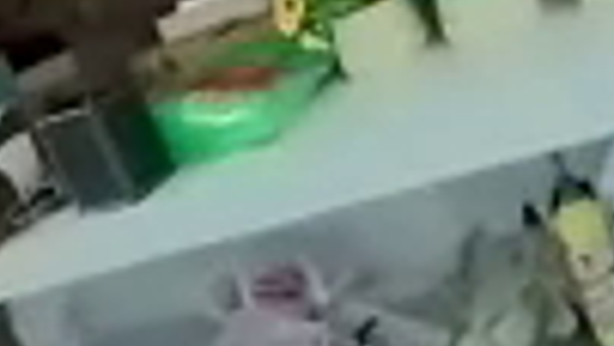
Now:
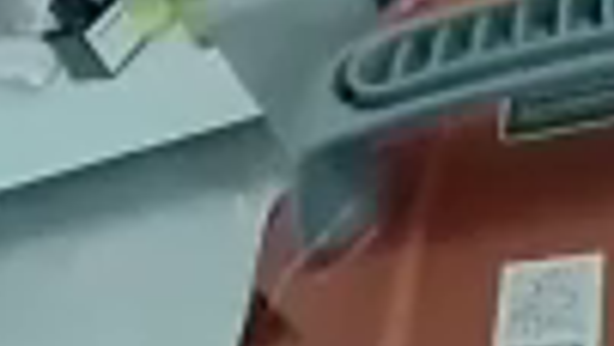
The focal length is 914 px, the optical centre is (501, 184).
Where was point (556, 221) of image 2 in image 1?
out of view
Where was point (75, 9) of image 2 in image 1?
out of view
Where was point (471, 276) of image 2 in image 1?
out of view
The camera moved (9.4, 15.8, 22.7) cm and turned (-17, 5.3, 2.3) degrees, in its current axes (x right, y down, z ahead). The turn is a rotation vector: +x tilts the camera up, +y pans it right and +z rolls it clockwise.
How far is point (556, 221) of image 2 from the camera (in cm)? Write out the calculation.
Match in image 1: out of view, so can't triangulate
Depth by eye ≈ 19.1 cm
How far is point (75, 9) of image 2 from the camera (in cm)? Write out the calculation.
Match in image 1: out of view, so can't triangulate
Depth by eye ≈ 90.4 cm
